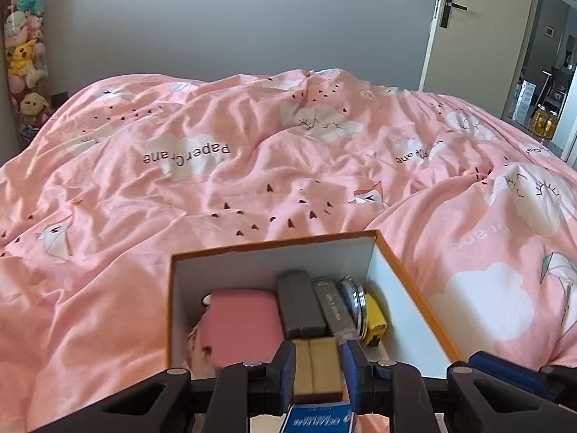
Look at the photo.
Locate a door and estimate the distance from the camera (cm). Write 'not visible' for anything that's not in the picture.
(455, 21), 161 cm
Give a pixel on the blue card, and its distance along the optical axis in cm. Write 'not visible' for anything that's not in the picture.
(318, 421), 26 cm
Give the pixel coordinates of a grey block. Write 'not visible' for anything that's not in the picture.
(300, 302)
